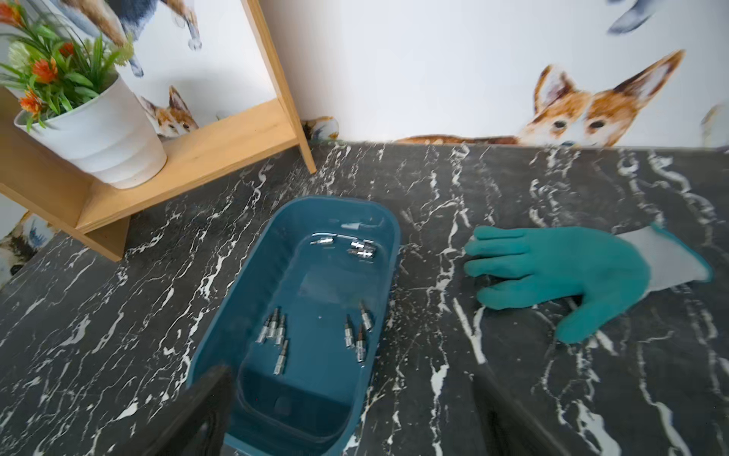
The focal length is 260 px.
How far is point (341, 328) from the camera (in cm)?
29.5
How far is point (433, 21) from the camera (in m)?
0.36
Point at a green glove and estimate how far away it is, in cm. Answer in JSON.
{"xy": [573, 260], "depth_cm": 27.6}
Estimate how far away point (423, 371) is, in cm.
25.9
